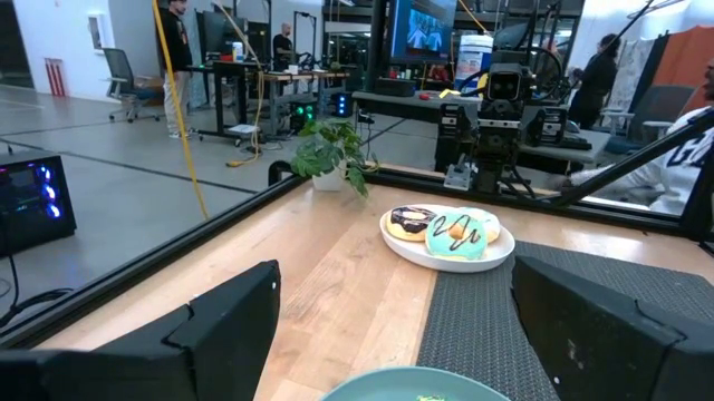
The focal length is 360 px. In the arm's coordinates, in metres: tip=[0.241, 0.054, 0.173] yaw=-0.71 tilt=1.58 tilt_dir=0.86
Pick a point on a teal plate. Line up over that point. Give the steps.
Teal plate: at (395, 383)
Spot straight below the gripper: below the image
Offset right in the image: about 0.034 m
Offset up in the image: about 0.127 m
Image right, in the arm's axes = (cos(yaw), sin(yaw)) = (cos(-0.71), sin(-0.71)) = (0.758, -0.652)
Image up, in the arm's axes = (-sin(yaw), cos(yaw)) = (0.652, 0.758)
Move = offset right * image right + offset up * image up = 0.034 * (0.758, -0.652) + 0.127 * (0.652, 0.758) = (0.109, 0.074) m
Target = tip + move = (0.241, 0.054) + (0.109, 0.074) = (0.350, 0.128) m
Length of the move = sqrt(0.109^2 + 0.074^2) = 0.132 m
Lined up before moving (within 0.02 m)? 0.132 >= 0.02, so no
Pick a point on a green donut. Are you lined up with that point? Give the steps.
Green donut: at (462, 244)
Spot straight below the gripper: below the image
Offset right in the image: about 0.138 m
Offset up in the image: about 0.335 m
Image right, in the arm's axes = (cos(yaw), sin(yaw)) = (cos(-0.71), sin(-0.71)) = (0.758, -0.652)
Image up, in the arm's axes = (-sin(yaw), cos(yaw)) = (0.652, 0.758)
Move = offset right * image right + offset up * image up = 0.138 * (0.758, -0.652) + 0.335 * (0.652, 0.758) = (0.323, 0.164) m
Target = tip + move = (0.241, 0.054) + (0.323, 0.164) = (0.564, 0.218) m
Length of the move = sqrt(0.323^2 + 0.164^2) = 0.362 m
Lined up (within 0.02 m)? 0.362 >= 0.02, so no
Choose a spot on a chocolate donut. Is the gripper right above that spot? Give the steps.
Chocolate donut: at (409, 218)
Spot straight below the gripper: below the image
Offset right in the image: about 0.077 m
Offset up in the image: about 0.405 m
Image right, in the arm's axes = (cos(yaw), sin(yaw)) = (cos(-0.71), sin(-0.71)) = (0.758, -0.652)
Image up, in the arm's axes = (-sin(yaw), cos(yaw)) = (0.652, 0.758)
Move = offset right * image right + offset up * image up = 0.077 * (0.758, -0.652) + 0.405 * (0.652, 0.758) = (0.322, 0.257) m
Target = tip + move = (0.241, 0.054) + (0.322, 0.257) = (0.563, 0.311) m
Length of the move = sqrt(0.322^2 + 0.257^2) = 0.412 m
Lined up (within 0.02 m)? 0.412 >= 0.02, so no
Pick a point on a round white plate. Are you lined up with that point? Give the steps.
Round white plate: at (413, 251)
Spot straight below the gripper: below the image
Offset right in the image: about 0.073 m
Offset up in the image: about 0.326 m
Image right, in the arm's axes = (cos(yaw), sin(yaw)) = (cos(-0.71), sin(-0.71)) = (0.758, -0.652)
Image up, in the arm's axes = (-sin(yaw), cos(yaw)) = (0.652, 0.758)
Move = offset right * image right + offset up * image up = 0.073 * (0.758, -0.652) + 0.326 * (0.652, 0.758) = (0.268, 0.200) m
Target = tip + move = (0.241, 0.054) + (0.268, 0.200) = (0.509, 0.254) m
Length of the move = sqrt(0.268^2 + 0.200^2) = 0.334 m
Lined up (within 0.02 m)? 0.334 >= 0.02, so no
